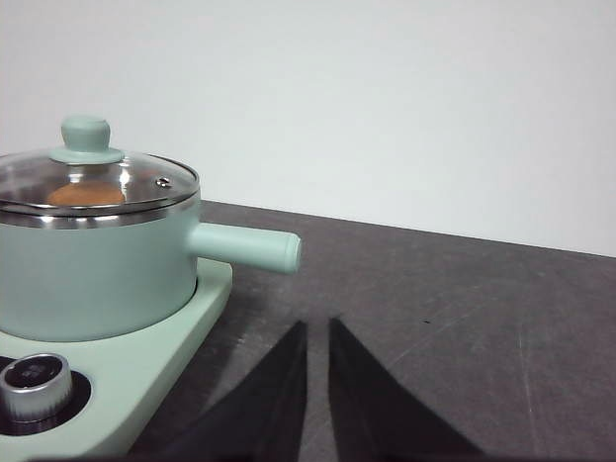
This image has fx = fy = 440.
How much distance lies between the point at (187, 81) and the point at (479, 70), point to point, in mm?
My estimate is 450 mm.
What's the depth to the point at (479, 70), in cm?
Roughly 64.8 cm from the viewpoint.
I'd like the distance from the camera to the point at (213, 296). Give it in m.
The depth is 0.368 m.
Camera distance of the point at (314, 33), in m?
The point at (314, 33) sits about 0.669 m away.
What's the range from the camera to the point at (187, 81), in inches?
28.5 in or so.
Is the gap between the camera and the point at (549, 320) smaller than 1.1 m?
yes
